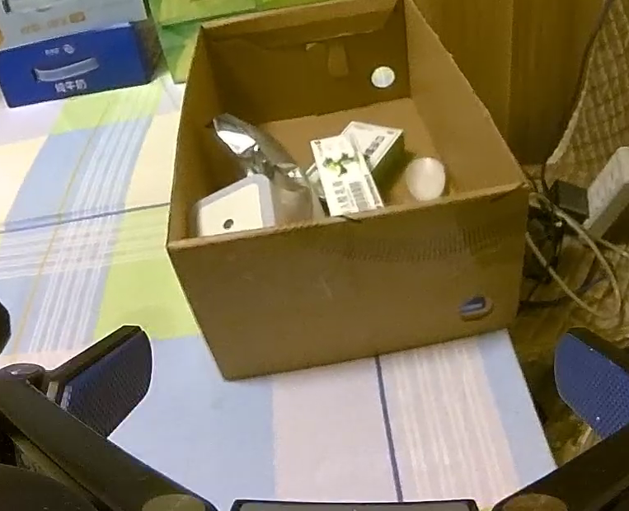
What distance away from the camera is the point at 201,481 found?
36.7 centimetres

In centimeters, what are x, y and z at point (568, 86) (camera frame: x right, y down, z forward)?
(47.4, -31.0, 105.1)

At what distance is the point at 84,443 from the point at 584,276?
0.862 meters

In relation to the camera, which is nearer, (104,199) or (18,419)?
(18,419)

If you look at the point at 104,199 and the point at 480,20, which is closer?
the point at 104,199

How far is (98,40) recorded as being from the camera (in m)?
0.716

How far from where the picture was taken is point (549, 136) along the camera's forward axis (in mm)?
1128

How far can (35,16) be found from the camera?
2.244ft

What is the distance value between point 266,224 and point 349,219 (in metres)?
0.057

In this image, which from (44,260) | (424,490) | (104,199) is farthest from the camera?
(104,199)

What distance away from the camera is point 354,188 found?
45.3cm

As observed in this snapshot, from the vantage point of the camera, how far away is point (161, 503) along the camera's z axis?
6.1 centimetres

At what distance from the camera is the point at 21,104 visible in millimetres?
773

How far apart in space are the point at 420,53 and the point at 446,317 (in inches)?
10.88

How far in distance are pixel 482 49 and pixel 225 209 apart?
76.1 cm

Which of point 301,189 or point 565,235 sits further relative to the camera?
point 565,235

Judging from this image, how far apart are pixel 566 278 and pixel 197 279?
64.0 cm

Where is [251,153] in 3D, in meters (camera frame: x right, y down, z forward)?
(-0.050, -0.079, 0.474)

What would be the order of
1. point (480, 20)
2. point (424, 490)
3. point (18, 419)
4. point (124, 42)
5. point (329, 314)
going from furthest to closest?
point (480, 20) > point (124, 42) > point (329, 314) > point (424, 490) > point (18, 419)

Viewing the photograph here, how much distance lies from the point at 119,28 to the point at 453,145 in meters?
0.459

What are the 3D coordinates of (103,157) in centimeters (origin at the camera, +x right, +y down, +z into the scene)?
(-23.6, -10.4, 65.3)

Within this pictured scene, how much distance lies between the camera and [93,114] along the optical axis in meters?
0.728

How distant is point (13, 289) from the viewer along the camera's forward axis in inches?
20.48
